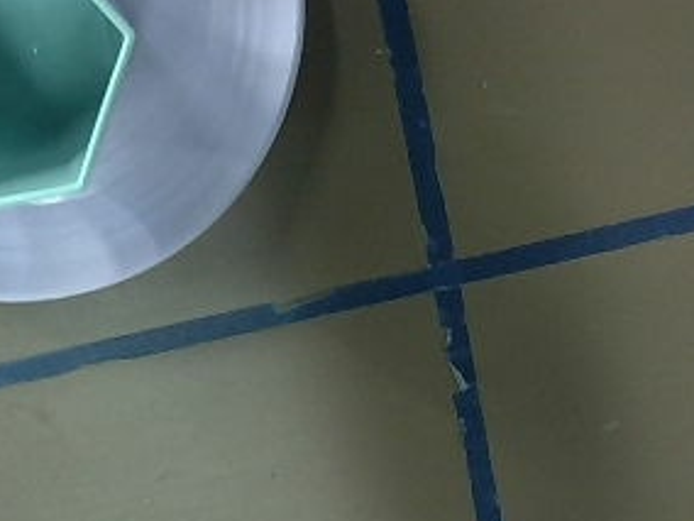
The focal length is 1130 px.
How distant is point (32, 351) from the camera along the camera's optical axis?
41.8cm

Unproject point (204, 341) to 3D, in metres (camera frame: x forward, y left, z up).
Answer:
(0.424, 0.054, -0.030)

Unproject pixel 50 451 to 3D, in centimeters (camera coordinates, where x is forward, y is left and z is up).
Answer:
(42.8, 11.5, -7.4)

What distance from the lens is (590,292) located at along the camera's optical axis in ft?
1.426

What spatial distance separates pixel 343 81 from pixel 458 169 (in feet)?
0.173

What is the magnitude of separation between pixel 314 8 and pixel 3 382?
18.1cm

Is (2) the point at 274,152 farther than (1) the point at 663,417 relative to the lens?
No

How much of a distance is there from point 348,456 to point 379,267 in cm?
7.6

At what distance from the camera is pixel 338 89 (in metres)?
0.408

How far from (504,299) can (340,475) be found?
92 mm

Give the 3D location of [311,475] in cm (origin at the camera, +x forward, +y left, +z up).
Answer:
(44.1, 1.4, -8.4)

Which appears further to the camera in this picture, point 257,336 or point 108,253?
point 257,336

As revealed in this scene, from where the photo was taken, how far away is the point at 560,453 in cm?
44.8

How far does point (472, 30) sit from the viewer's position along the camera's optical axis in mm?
408

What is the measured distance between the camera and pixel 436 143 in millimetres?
416

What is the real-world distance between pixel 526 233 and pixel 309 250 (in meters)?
0.080

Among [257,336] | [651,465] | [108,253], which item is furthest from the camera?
[651,465]

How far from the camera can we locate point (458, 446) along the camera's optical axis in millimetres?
443

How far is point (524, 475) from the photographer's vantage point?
1.473ft

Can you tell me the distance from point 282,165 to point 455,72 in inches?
2.73

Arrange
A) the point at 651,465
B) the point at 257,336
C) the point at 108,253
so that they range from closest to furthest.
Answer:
the point at 108,253 → the point at 257,336 → the point at 651,465

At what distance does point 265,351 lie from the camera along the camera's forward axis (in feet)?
1.402

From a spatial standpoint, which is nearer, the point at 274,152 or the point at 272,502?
the point at 274,152
